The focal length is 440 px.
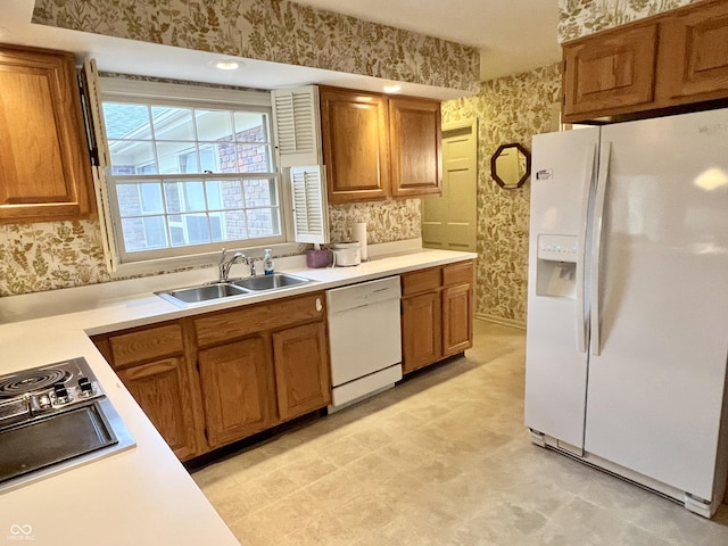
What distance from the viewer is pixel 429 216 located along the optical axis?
5.07 metres

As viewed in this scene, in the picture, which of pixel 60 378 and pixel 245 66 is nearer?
pixel 60 378

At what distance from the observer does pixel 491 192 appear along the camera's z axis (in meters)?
4.45

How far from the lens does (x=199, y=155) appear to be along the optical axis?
2.87 metres

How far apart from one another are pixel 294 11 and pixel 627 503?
2.97 metres

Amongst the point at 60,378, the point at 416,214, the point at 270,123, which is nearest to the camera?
the point at 60,378

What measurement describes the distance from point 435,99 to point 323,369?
2.33 meters

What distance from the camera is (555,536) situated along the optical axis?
6.04 ft

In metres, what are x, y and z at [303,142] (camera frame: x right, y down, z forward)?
(-0.41, -0.87, 2.97)

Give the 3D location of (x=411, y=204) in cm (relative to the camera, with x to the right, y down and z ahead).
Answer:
(42, -61, 396)

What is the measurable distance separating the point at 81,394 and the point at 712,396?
2.31m

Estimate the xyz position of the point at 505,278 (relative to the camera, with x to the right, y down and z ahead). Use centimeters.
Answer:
(144, 5, 450)

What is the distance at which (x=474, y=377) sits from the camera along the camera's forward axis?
3.41 meters

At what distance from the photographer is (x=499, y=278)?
179 inches

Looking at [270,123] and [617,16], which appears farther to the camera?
[270,123]

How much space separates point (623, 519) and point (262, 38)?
2865mm

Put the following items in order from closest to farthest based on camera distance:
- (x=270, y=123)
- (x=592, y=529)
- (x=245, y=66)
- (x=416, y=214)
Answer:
(x=592, y=529) < (x=245, y=66) < (x=270, y=123) < (x=416, y=214)

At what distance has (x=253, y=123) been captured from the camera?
10.2ft

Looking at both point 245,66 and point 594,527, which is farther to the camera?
point 245,66

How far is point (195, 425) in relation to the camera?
2.31 metres

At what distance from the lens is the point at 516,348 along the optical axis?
13.0 feet

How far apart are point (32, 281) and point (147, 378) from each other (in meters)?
0.84

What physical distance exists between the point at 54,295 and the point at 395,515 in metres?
2.07
